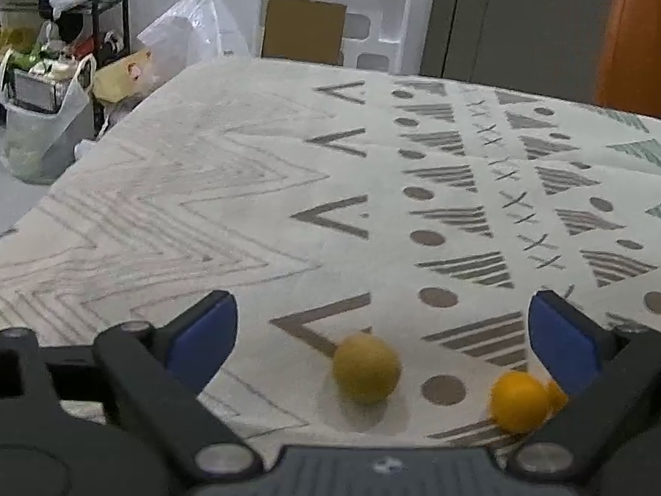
> Turned a quarter turn counterclockwise, would the small orange seen at (518, 400) sit above the yellow-green fruit seen at (366, 368) in the picture?
Yes
> Would the NumPy slice img[:, :img.shape[1] // 2] include the part of the rack seen at (119, 12)?
Yes
> To move the view from the small orange seen at (518, 400) over to the yellow-green fruit seen at (366, 368), should the camera pan left or right?
Left
> Splitting the image down the middle, would the left piece hold more or less of the rack seen at (119, 12) than the right piece?
More
